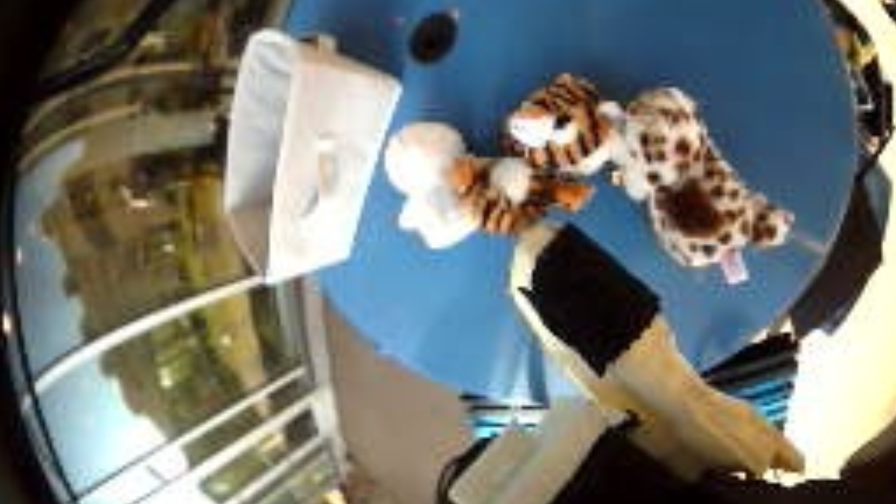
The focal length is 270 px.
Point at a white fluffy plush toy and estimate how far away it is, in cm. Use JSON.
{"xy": [421, 152], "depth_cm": 25.6}
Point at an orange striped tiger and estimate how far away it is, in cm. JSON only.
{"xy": [558, 131], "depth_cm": 19.3}
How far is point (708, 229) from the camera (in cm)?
14.6
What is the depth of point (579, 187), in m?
0.201
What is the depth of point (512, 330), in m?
0.351
